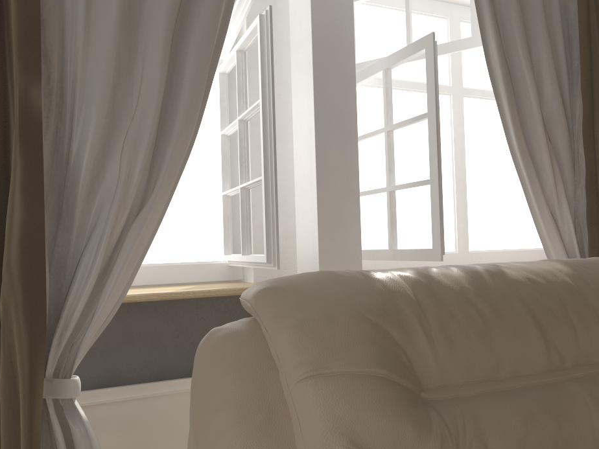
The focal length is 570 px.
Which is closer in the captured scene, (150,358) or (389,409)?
(389,409)

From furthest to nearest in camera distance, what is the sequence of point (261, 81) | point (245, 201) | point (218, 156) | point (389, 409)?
point (218, 156) > point (245, 201) > point (261, 81) > point (389, 409)

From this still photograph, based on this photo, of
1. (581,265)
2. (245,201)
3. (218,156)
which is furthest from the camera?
(218,156)

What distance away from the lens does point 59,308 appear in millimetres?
1597

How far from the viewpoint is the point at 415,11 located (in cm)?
315

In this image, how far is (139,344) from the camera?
7.59 feet

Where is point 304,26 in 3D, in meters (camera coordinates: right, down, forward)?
(0.02, -0.81, 2.37)

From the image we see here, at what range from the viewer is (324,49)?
233cm

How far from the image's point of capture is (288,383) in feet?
3.37

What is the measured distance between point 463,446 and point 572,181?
1746 millimetres

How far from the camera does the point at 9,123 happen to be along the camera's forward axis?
4.93 feet

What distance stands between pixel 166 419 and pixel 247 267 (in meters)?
0.74

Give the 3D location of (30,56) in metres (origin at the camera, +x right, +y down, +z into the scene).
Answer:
(-0.69, -0.43, 1.46)

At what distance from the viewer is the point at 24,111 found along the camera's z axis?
145cm

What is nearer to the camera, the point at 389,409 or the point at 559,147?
the point at 389,409

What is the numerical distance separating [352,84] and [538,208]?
0.91m

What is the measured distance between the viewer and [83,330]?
5.23 ft

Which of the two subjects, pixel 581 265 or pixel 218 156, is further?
pixel 218 156

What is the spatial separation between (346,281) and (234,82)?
170cm

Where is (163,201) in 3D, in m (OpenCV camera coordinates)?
(-0.40, -0.07, 1.67)

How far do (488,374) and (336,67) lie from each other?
1.54 metres

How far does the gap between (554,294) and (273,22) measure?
1.84 meters

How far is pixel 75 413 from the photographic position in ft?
5.07
